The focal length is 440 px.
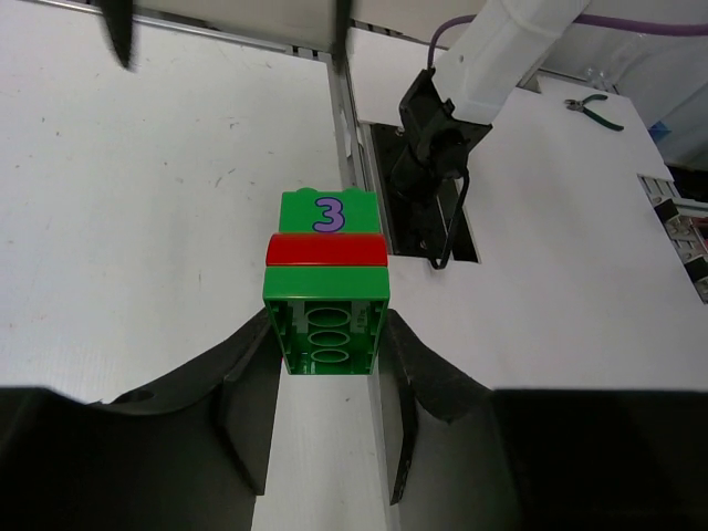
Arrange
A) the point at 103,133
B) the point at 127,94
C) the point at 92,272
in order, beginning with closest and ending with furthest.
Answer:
the point at 92,272
the point at 103,133
the point at 127,94

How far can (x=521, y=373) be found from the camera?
47.2cm

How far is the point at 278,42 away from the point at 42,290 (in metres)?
0.47

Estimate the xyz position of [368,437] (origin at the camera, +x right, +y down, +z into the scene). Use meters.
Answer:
(0.021, 0.151, 0.390)

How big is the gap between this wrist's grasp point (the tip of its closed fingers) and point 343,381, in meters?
0.27

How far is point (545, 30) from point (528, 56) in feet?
0.08

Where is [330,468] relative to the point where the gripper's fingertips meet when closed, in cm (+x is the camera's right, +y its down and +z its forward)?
(-0.8, 15.2, 21.8)

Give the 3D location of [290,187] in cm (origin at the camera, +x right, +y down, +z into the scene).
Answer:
(-6.2, -9.3, 49.2)

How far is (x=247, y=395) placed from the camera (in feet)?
0.31

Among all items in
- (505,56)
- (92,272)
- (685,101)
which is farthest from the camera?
(685,101)

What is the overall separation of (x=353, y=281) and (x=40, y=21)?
1.935 ft

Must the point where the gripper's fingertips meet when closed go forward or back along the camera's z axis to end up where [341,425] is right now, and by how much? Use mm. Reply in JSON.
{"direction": "forward", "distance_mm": 238}

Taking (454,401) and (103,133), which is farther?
(103,133)

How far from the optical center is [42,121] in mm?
434

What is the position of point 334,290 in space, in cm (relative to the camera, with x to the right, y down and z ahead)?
(-0.3, 0.5, 11.0)

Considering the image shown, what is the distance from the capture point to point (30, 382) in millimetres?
329

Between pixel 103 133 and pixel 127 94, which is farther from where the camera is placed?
pixel 127 94

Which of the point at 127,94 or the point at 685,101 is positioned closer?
the point at 127,94

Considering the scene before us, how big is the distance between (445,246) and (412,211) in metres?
0.07

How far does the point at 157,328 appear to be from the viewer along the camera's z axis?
376mm

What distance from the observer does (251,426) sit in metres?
0.10

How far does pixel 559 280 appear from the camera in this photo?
0.56 metres

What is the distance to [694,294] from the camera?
2.075ft

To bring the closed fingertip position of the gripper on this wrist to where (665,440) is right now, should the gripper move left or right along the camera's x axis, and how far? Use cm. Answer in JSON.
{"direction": "right", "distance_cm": 2.9}

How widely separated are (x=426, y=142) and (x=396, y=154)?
0.14 metres

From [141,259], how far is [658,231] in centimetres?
74.0

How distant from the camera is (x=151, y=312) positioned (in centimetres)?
38.1
